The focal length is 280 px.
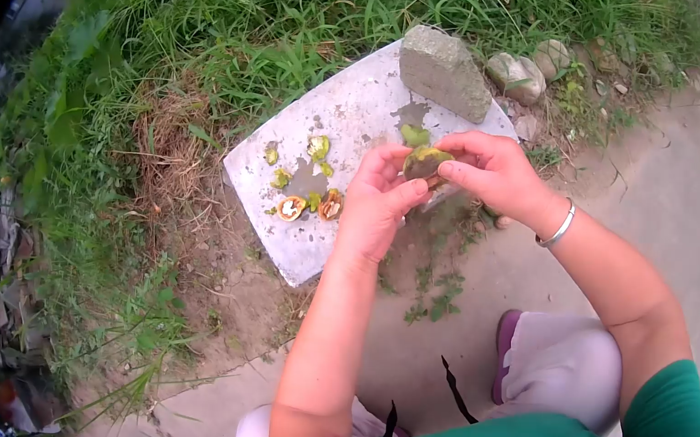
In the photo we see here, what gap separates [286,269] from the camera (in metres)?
0.41

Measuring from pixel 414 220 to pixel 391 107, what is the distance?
0.27 m

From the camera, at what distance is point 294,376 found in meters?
0.25

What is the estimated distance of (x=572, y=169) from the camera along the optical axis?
0.52 m

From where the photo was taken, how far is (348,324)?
265 mm

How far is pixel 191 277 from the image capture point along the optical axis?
26.01 inches

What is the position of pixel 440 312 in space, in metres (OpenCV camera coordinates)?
(0.188, 0.195, 0.541)

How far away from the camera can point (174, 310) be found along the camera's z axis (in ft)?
2.20

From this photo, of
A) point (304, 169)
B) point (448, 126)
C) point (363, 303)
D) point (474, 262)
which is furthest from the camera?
point (474, 262)

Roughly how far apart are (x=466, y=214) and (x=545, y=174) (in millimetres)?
238

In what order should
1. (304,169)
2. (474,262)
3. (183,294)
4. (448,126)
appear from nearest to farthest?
(448,126), (304,169), (474,262), (183,294)

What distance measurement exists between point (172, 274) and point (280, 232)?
45.6cm

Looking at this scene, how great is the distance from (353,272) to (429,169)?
0.12m

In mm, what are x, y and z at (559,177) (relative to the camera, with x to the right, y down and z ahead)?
(502, -108, 535)

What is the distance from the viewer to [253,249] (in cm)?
63.4

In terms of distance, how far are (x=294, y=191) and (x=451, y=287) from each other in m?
0.36

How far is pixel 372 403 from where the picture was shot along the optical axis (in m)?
0.55

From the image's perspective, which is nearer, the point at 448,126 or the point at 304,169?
the point at 448,126

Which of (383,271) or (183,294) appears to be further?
(183,294)

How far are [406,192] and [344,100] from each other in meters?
0.23

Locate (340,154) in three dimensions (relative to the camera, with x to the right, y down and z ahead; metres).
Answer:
(-0.015, -0.093, 0.402)

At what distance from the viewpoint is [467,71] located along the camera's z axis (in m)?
0.30
